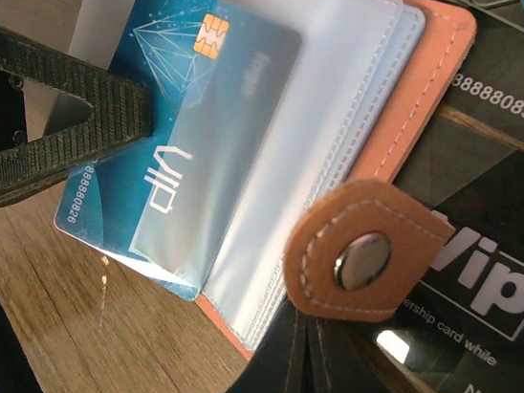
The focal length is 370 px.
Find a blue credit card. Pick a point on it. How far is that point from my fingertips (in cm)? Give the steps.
Where the fingertips would meet: at (306, 323), depth ~ 9.5 cm
Blue credit card: at (154, 205), depth ~ 10.8 cm
Ahead = object depth - fingertip depth = 10.8 - 9.5 = 1.3 cm
Right of the fingertips ~ -4.4 cm
Down from the fingertips ~ -3.0 cm
Total distance = sqrt(ahead**2 + right**2 + down**2) = sqrt(1.3**2 + (-4.4)**2 + (-3.0)**2) = 5.5 cm
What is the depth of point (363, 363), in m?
0.062
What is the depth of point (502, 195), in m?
0.074
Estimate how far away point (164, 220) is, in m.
0.108
